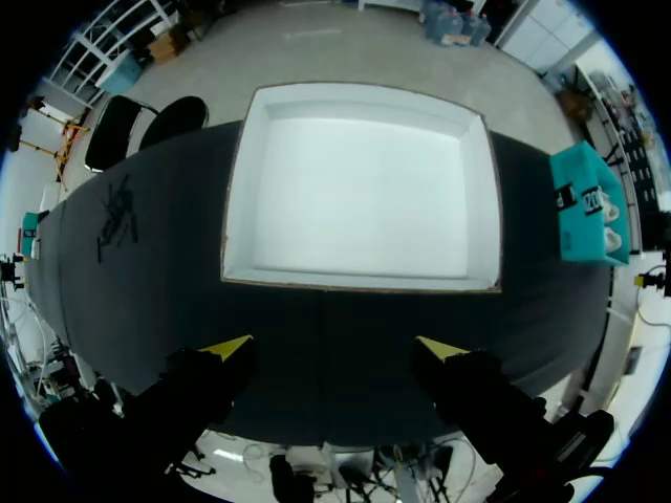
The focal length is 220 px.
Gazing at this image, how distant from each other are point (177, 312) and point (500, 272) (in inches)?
22.17

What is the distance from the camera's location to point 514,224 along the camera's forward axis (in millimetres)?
349

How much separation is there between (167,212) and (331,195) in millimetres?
338

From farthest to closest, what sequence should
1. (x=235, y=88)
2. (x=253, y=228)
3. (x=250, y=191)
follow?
(x=235, y=88) → (x=253, y=228) → (x=250, y=191)

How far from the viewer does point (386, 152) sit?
34.7 centimetres

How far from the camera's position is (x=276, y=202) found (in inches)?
13.64

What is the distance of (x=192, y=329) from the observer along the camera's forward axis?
346 mm

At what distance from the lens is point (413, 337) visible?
347 mm

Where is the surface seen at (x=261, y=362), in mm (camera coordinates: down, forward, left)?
(185, 346, 133)

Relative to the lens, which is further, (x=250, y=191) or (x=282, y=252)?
(x=282, y=252)

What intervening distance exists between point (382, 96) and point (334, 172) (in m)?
0.149

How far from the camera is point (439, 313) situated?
0.347 metres

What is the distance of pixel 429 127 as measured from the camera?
33.4 cm

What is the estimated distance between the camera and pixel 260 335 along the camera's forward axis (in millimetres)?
346

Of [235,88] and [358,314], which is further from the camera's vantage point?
[235,88]

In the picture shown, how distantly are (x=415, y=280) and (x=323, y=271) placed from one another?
0.470 ft

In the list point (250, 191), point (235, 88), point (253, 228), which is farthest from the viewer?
point (235, 88)

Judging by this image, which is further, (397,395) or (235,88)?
(235,88)

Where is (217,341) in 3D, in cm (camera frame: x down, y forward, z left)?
(15.3, 34.5, 22.0)

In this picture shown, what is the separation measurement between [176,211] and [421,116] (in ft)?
1.610

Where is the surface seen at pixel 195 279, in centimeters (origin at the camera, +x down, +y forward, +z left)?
(3.9, 34.7, 25.9)

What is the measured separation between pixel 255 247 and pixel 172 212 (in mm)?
209

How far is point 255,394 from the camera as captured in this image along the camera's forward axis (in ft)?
1.136
